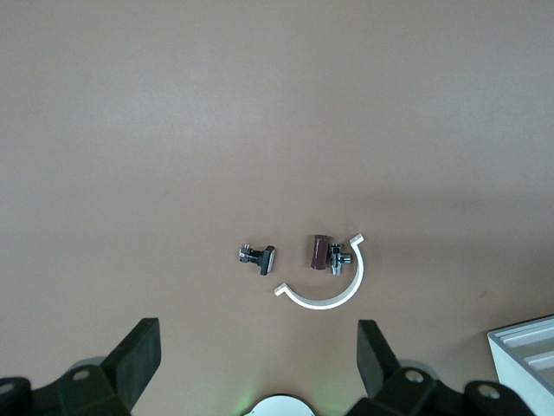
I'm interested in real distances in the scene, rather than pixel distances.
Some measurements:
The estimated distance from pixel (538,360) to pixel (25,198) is 99.4 cm.
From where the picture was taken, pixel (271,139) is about 61.3 cm away.
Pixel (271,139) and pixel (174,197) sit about 21.6 cm from each other.
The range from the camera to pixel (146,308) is 69.0 cm.
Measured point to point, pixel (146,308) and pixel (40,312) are 23.3 cm apart.
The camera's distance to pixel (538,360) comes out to 57.4 cm.
